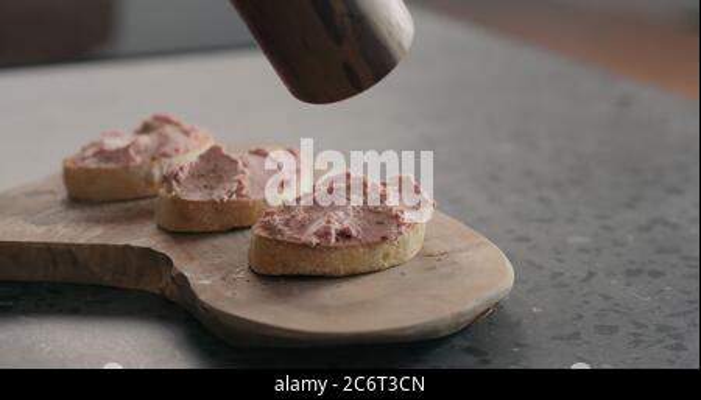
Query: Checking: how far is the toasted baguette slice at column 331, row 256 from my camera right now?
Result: 80.3 cm or so.
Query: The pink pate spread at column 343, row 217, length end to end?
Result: About 7.6 cm, I think.
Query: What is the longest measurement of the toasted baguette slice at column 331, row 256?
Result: Best guess, 7.2 cm.
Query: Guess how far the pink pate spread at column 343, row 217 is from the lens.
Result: Approximately 82.1 cm.
